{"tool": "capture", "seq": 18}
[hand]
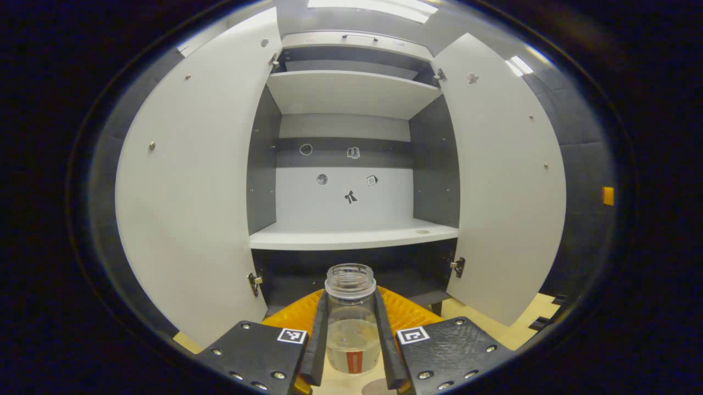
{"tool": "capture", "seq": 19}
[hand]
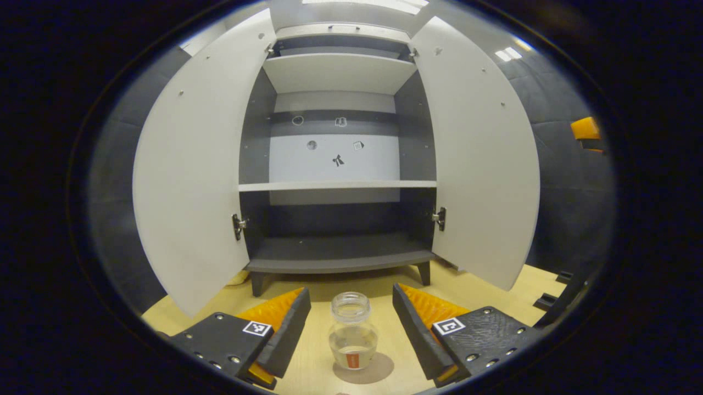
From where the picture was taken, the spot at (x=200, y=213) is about 21 centimeters away.
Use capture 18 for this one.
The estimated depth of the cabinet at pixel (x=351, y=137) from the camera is 63 centimeters.
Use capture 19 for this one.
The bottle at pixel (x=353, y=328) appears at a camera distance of 14 centimeters.
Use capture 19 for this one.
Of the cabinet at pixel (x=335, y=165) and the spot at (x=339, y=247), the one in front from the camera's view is the spot at (x=339, y=247).
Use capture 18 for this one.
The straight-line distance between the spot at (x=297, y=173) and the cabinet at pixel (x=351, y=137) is 25 centimeters.
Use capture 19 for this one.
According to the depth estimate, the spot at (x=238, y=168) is 35 centimeters from the camera.
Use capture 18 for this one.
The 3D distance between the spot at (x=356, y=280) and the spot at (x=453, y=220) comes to 42 centimeters.
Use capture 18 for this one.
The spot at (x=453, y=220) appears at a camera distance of 42 centimeters.
